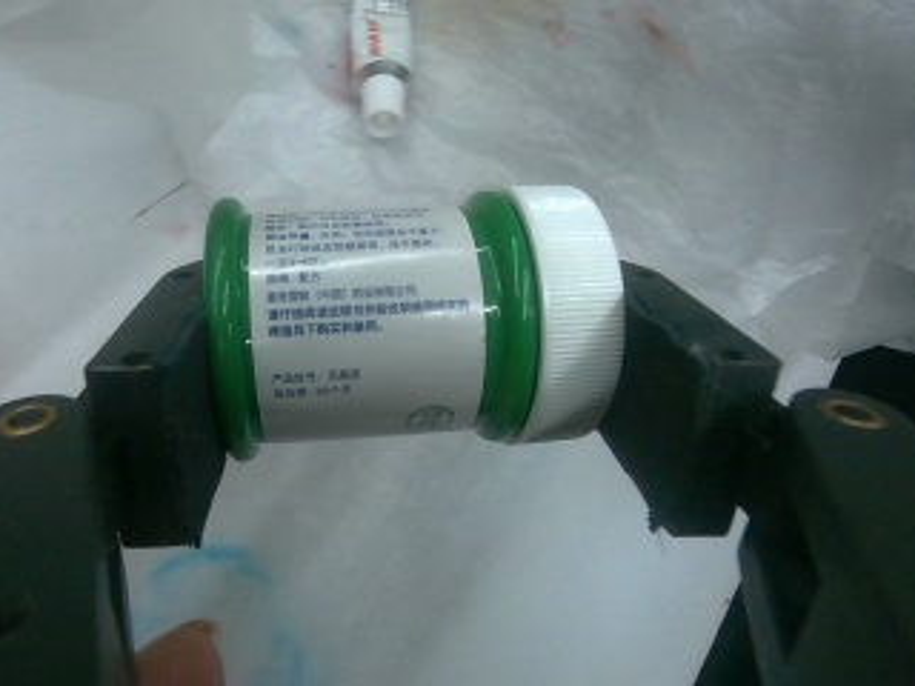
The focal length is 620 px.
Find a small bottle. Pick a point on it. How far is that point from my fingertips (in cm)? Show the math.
Where the fingertips would meet: at (402, 316), depth ≈ 10.8 cm
Small bottle: at (413, 321), depth ≈ 7.5 cm
Ahead = object depth - fingertip depth = 7.5 - 10.8 = -3.3 cm
Right of the fingertips ≈ 0.0 cm
Down from the fingertips ≈ 0.2 cm
Distance = √(ahead² + right² + down²) = √((-3.3)² + 0.0² + 0.2²) = 3.3 cm
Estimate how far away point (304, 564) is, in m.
0.163
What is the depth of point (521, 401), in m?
0.079
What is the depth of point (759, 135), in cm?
24.1
